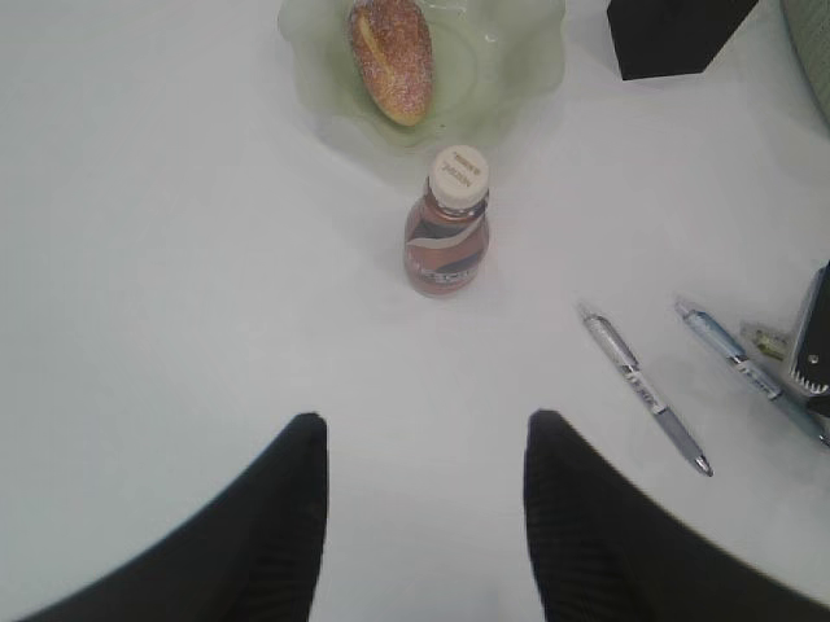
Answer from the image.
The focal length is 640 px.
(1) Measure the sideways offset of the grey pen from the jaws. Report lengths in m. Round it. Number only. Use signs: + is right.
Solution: +0.16
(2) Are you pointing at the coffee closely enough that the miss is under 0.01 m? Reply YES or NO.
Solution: NO
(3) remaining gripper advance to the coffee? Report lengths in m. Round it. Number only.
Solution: 0.26
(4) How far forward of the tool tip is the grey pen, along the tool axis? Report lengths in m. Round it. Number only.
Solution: 0.31
